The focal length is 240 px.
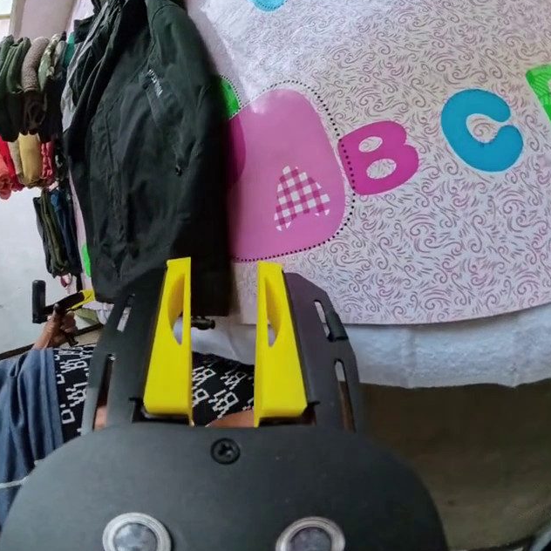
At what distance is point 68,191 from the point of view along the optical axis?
0.940 meters

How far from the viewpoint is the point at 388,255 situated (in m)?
0.160

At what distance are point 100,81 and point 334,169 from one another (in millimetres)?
562

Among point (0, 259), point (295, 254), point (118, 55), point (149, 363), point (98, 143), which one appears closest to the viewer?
point (149, 363)

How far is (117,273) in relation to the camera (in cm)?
48.0

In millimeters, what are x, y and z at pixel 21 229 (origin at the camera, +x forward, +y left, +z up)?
(1667, 2758, 479)

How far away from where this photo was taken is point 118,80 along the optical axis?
306mm

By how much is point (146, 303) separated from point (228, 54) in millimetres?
283

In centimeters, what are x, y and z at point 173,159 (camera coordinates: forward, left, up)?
(28.0, 13.1, 15.6)

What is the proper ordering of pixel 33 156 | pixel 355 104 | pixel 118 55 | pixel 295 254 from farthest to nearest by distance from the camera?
pixel 33 156
pixel 118 55
pixel 295 254
pixel 355 104

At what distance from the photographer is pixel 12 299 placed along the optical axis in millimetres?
1577

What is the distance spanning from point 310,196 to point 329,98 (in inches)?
3.12

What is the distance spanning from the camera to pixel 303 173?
187 millimetres

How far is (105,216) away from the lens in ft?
1.619

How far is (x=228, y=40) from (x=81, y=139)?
0.632 meters

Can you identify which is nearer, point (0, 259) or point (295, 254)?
point (295, 254)

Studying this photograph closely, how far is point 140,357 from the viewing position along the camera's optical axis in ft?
0.213

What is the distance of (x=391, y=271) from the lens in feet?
0.526

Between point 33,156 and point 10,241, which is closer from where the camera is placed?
point 33,156

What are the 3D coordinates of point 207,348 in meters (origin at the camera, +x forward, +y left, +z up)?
(0.331, 0.093, -0.105)

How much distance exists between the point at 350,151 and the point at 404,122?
1.72 inches

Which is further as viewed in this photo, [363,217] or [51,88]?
[51,88]

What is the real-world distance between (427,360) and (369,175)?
13.5 cm
